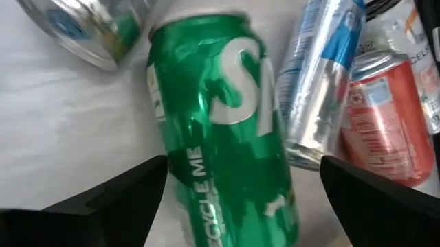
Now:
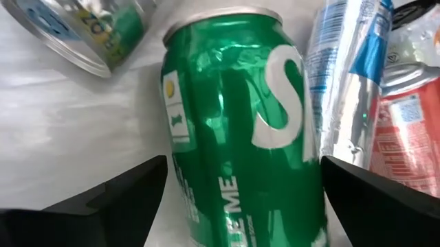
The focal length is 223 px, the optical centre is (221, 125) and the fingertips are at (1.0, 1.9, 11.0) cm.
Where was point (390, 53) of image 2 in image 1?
[367, 42]
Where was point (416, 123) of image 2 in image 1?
[386, 104]
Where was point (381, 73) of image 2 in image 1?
[352, 59]
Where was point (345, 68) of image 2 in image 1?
[317, 55]
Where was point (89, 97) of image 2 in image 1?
[98, 88]
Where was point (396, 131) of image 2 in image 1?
[369, 111]
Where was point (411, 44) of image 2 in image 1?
[385, 33]
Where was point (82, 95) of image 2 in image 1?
[92, 87]
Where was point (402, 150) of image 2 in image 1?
[375, 128]
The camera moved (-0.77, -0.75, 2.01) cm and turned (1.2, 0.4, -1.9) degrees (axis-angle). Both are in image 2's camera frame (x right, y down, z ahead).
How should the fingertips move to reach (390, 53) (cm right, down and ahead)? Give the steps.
Match in image 1: (367, 42)
Lens distortion: small
Without the rotation = (367, 42) rotated by (-1.2, -0.4, 1.9) degrees = (366, 52)
Parallax in x = 366 - 390 = -24 px
Pixels from centre = 366 - 221 = 145 px
Depth = (focal length * move right - pixels from centre * move ahead) / parallax = (223 * (-0.77) - 145 * 2.01) / (-24) = (-171.71 - 291.45) / (-24) = -463.16 / (-24) = 19.3 cm
Right of the camera ~ 14.8 cm
Down from the camera ~ -6.3 cm
From the fingertips = (right, down, depth) - fingertips = (14.8, -6.3, 19.3) - (1.0, 1.9, 11.0) = (13.8, -8.2, 8.3) cm
Between the fingers? no
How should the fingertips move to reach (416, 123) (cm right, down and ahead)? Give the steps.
Match in image 1: (386, 104)
Lens distortion: small
Without the rotation = (386, 104) rotated by (-1.2, -0.4, 1.9) degrees = (384, 114)
Parallax in x = 384 - 416 = -32 px
Pixels from centre = 384 - 221 = 163 px
Depth = (focal length * move right - pixels from centre * move ahead) / parallax = (223 * (-0.77) - 163 * 2.01) / (-32) = (-171.71 - 327.63) / (-32) = -499.34 / (-32) = 15.6 cm
Right of the camera ~ 13.8 cm
Down from the camera ~ -0.1 cm
From the fingertips = (right, down, depth) - fingertips = (13.8, -0.1, 15.6) - (1.0, 1.9, 11.0) = (12.8, -2.0, 4.6) cm
Between the fingers? no
